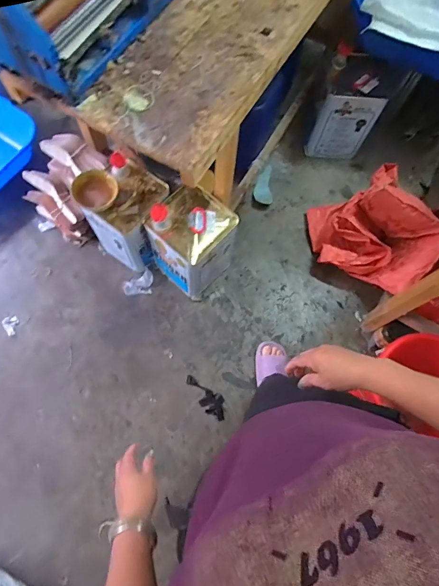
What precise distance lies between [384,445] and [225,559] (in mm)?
115

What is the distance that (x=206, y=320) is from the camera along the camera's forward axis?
4.694ft

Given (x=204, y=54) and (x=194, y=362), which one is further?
(x=194, y=362)

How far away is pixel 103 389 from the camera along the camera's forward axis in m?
1.335

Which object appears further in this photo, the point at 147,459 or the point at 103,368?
the point at 103,368

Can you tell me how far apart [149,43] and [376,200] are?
0.946m

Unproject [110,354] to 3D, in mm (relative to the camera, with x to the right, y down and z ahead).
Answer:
(-425, 234, 1376)

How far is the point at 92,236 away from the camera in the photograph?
146.7cm

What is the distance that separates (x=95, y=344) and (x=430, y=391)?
1188 mm

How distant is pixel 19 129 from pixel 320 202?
1520mm

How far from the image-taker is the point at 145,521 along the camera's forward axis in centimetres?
53.0

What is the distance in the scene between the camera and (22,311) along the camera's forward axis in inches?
55.41

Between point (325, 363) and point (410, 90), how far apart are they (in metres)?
1.626

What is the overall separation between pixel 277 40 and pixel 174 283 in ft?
2.876

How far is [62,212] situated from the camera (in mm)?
1342

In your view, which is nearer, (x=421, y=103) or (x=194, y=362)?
(x=194, y=362)

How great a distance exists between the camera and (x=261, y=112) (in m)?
1.425

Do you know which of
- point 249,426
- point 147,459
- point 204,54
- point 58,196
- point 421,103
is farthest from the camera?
point 421,103

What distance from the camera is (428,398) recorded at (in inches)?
18.08

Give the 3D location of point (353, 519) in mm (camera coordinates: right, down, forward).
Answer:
(71, 121, 202)

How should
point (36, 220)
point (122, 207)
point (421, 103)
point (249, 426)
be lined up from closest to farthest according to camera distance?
1. point (249, 426)
2. point (122, 207)
3. point (36, 220)
4. point (421, 103)

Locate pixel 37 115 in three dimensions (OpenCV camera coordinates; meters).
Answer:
(-0.809, -0.782, 1.531)

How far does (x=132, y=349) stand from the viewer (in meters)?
1.385
